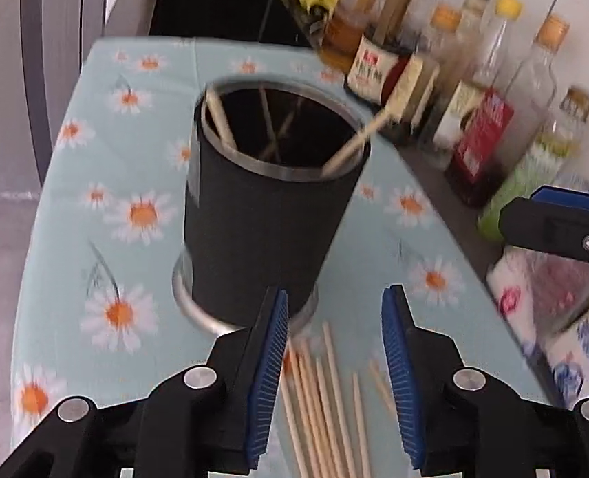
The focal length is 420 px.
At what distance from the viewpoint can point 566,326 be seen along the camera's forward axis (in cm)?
33.8

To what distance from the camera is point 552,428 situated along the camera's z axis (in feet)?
0.221

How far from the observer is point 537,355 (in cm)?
35.8

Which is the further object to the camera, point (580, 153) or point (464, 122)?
point (464, 122)

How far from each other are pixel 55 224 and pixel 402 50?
0.492 meters

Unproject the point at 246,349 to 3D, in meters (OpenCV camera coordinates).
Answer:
(-0.011, 0.026, 0.097)

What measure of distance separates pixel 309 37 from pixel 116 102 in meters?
0.426

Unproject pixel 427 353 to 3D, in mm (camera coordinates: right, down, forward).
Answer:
(29, 27, 91)

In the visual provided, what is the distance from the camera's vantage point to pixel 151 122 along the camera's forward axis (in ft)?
1.556

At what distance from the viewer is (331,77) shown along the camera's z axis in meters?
0.662

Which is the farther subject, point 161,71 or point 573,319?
point 161,71

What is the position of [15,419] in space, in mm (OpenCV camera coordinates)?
(-196, 129, 230)

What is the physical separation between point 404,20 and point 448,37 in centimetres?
10.2

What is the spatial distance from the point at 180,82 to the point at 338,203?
40.9 cm

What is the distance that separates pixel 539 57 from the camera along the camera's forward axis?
37.8cm

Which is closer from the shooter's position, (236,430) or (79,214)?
(236,430)

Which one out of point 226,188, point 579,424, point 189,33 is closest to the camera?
point 579,424

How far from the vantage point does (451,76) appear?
486 millimetres

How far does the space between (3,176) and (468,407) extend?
5.549 feet

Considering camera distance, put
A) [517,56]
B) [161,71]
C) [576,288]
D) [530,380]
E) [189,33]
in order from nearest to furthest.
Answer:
[576,288] < [530,380] < [517,56] < [161,71] < [189,33]

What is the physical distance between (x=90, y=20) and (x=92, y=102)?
74.8cm

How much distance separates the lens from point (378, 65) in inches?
22.29

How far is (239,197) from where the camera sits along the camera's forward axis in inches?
8.79
